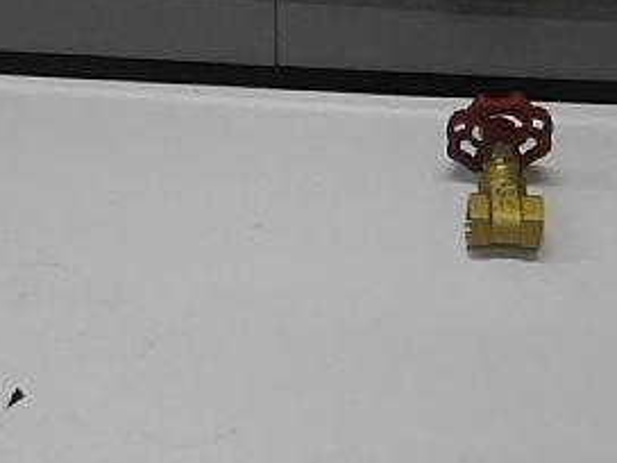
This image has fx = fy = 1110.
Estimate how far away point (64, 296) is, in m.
0.476
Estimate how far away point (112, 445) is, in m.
0.420
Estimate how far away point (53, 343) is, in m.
0.456
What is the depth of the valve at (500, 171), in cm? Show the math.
True size ~ 7.3 cm
Opposite edges: (500, 96), (500, 246)
Size in the image = 246 - 96 = 150 px
Distance = focal length * true size / size in the image = 1110 * 7.3 / 150 = 54.0 cm
